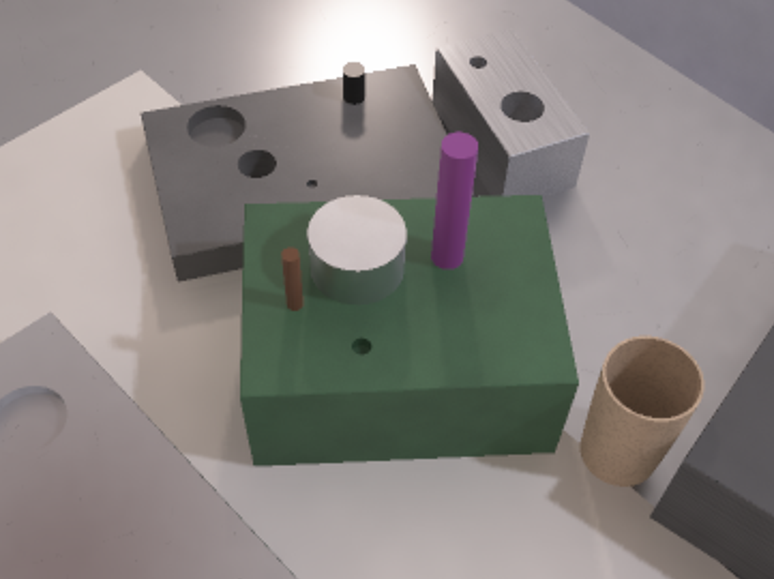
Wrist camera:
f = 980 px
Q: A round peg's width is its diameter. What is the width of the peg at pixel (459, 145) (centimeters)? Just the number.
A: 1.5
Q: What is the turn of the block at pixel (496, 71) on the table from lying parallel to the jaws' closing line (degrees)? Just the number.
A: 67
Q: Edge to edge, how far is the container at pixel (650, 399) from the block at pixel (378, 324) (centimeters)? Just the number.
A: 0.9
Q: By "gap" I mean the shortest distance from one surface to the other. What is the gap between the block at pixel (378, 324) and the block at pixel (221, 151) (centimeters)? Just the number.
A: 1.2
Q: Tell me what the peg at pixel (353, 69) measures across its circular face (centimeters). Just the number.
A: 1.3
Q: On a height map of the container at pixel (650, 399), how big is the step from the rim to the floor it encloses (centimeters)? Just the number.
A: 5.8
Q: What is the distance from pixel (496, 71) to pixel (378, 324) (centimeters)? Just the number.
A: 19.9
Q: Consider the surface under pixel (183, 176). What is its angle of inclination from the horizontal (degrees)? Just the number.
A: 0
